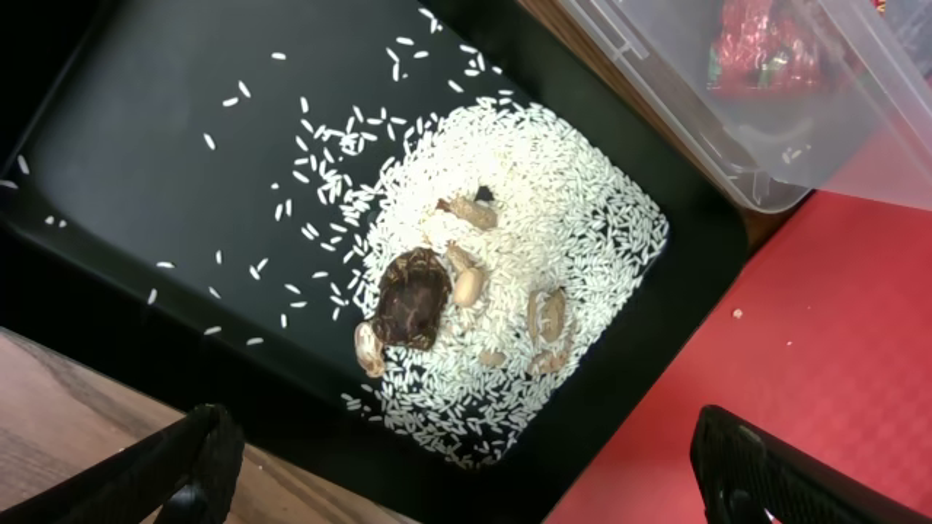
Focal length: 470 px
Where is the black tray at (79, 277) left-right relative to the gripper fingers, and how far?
left 0.152 meters
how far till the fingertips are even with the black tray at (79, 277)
approx. 0.092 meters
